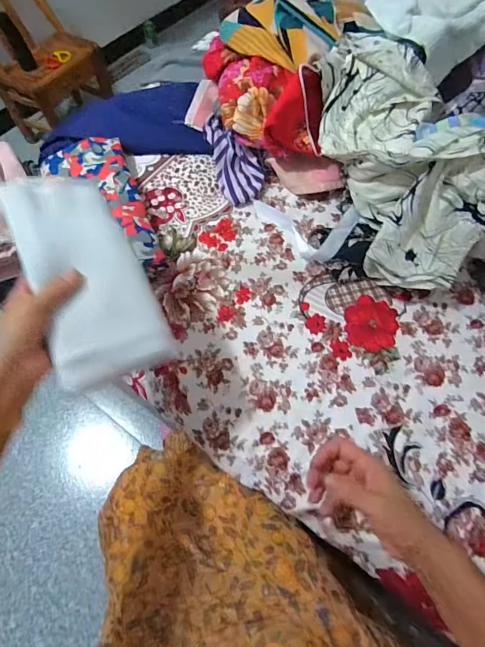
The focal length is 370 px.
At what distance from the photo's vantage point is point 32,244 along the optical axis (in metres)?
0.35

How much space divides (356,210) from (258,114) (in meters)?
0.23

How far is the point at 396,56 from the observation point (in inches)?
21.11

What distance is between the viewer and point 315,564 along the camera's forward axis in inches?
19.15

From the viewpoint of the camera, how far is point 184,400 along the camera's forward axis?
50.4 cm

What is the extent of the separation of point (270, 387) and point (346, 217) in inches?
11.58

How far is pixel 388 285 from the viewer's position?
1.851ft

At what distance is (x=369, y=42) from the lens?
21.78 inches

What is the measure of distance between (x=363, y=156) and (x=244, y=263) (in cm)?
23.3

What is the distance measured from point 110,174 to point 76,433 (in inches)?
25.65

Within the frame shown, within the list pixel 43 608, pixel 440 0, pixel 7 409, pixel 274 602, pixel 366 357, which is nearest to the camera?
pixel 7 409

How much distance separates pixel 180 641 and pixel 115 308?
14.77 inches

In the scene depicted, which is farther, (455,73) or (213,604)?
(455,73)

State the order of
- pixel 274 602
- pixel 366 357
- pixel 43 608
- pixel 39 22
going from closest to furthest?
pixel 274 602, pixel 366 357, pixel 43 608, pixel 39 22

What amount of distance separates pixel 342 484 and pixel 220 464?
0.17 meters

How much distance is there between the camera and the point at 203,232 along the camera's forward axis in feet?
2.03

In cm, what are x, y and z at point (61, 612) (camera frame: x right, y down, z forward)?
(-36.6, 57.2, 78.3)

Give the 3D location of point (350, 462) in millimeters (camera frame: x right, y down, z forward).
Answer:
(112, 144, 421)

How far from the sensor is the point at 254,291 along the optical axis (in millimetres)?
576

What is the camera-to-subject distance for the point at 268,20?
1.980 feet

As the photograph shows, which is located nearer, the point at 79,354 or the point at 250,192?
the point at 79,354

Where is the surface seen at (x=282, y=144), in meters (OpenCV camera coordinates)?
(0.068, -0.305, 0.598)

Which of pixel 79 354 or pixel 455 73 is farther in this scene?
pixel 455 73
